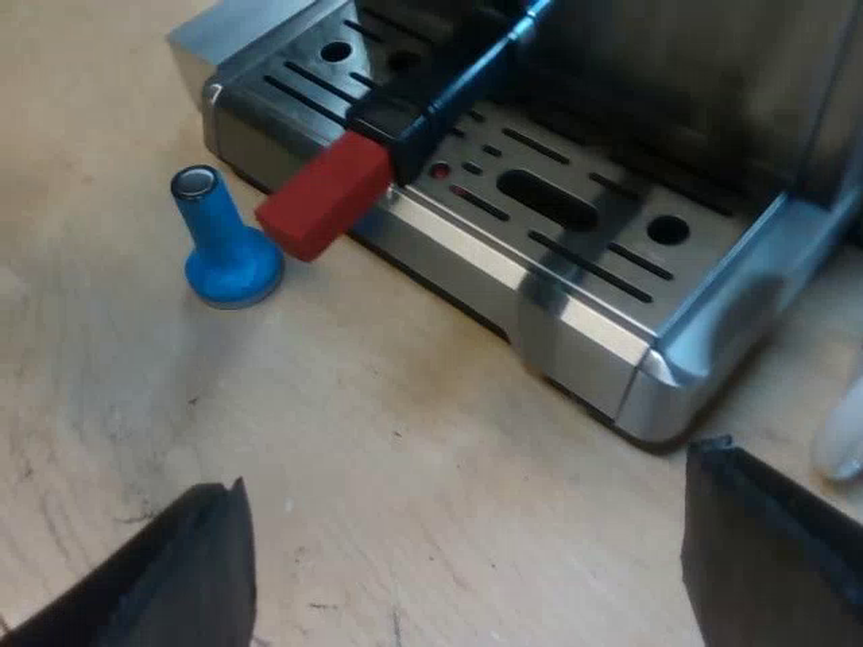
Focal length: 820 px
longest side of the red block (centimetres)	5
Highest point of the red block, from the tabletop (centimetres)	15
